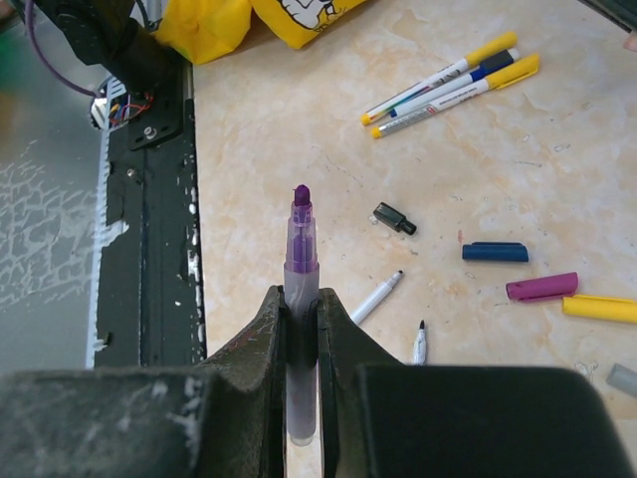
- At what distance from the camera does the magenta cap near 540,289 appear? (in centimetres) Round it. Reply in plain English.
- The magenta cap near 540,289 lies at roughly 25 centimetres from the camera.
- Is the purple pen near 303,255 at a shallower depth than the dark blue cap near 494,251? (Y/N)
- Y
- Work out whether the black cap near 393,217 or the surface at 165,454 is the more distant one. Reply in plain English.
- From the camera's viewpoint, the farther of the black cap near 393,217 and the surface at 165,454 is the black cap near 393,217.
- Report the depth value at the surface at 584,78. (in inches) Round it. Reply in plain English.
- From the lens, the surface at 584,78 is about 12 inches away.
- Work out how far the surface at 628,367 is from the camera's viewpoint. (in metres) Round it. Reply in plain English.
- The surface at 628,367 sits 0.23 metres from the camera.
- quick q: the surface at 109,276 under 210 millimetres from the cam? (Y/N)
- N
